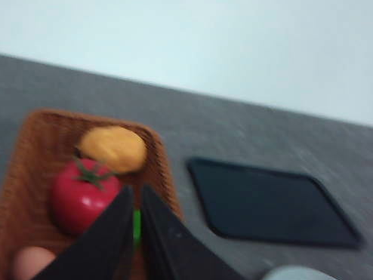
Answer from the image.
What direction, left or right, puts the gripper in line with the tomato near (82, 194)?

left

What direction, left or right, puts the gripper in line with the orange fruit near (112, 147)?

left

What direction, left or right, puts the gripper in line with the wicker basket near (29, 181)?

left

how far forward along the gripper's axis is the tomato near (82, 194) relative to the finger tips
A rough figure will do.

about 8 inches

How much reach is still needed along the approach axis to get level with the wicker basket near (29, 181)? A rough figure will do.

about 10 inches

